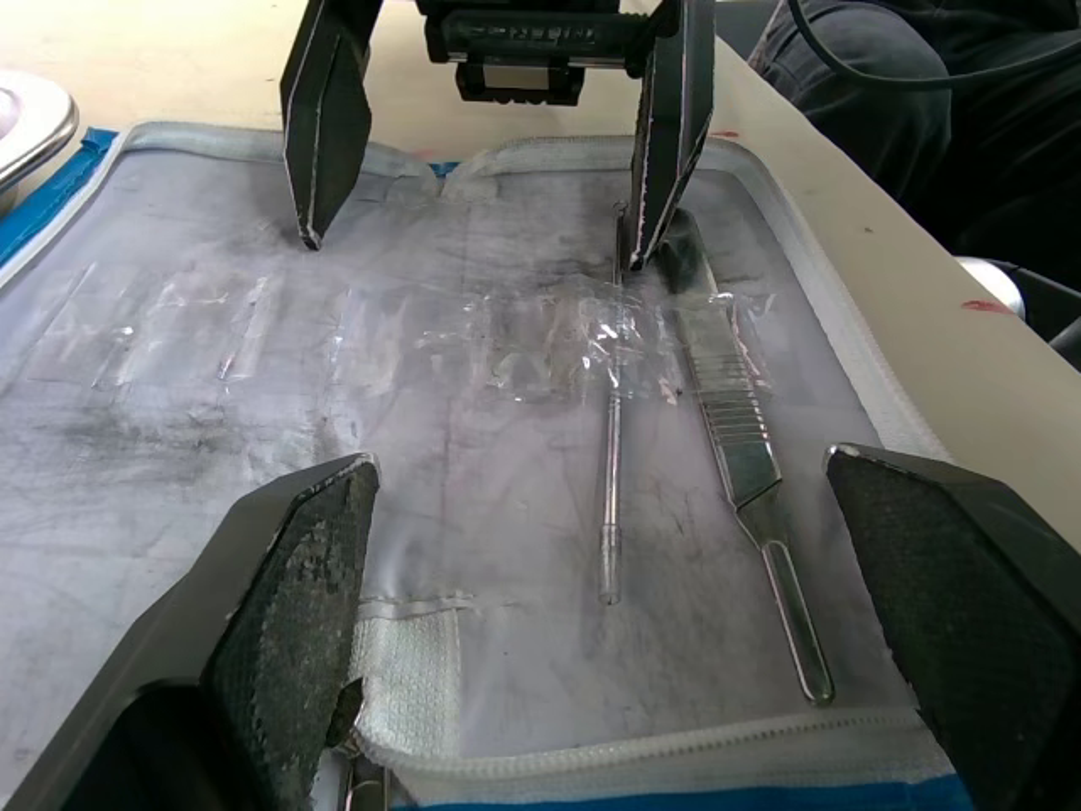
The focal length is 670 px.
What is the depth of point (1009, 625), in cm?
6.3
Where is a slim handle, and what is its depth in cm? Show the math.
Pixel: (813, 671)
Edges: (768, 541), (823, 706)
Size in the image = sqrt((823 - 768)^2 + (706 - 541)^2) = 174 px
Real size: about 2.3 cm
Depth = focal length * real size / size in the image = 670 * 2.3 / 174 = 8.9 cm
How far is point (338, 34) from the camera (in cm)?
15.4
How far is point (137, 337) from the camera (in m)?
0.123
